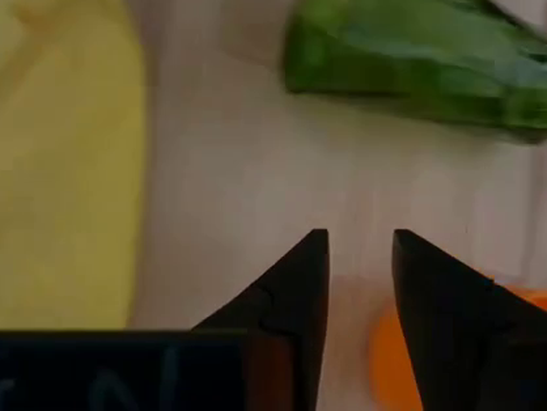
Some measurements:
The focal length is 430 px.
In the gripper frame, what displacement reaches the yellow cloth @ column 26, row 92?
Left: 125mm, up: 32mm, forward: 64mm
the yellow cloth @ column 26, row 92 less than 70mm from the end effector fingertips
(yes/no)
No
